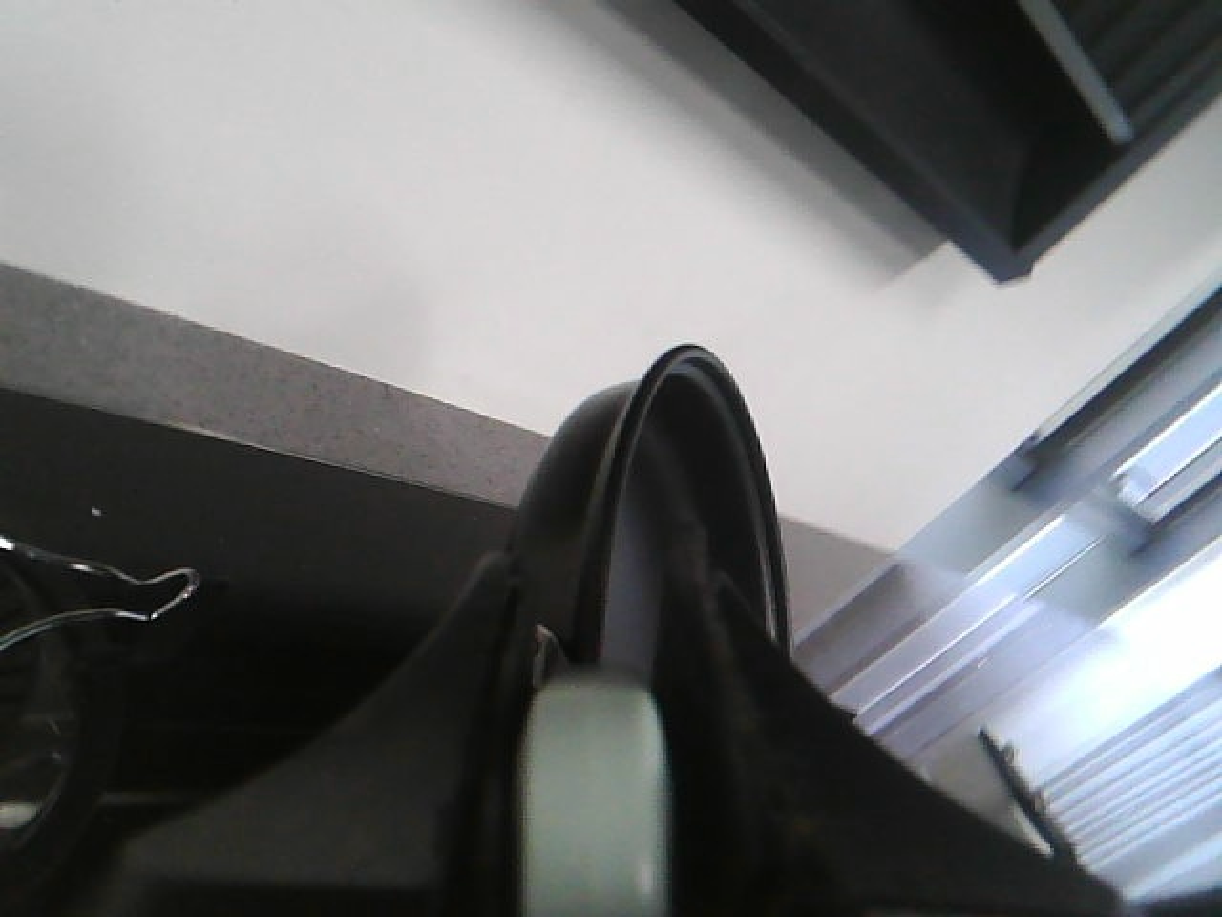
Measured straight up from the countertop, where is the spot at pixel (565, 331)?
91mm

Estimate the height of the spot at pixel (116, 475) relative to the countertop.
0mm

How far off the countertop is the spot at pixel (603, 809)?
259mm

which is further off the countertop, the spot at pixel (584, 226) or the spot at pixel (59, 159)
The spot at pixel (584, 226)

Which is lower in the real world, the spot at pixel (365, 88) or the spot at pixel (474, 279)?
The spot at pixel (474, 279)

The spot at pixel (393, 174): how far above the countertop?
139mm

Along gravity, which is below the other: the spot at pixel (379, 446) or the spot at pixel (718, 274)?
The spot at pixel (379, 446)

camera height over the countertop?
313mm

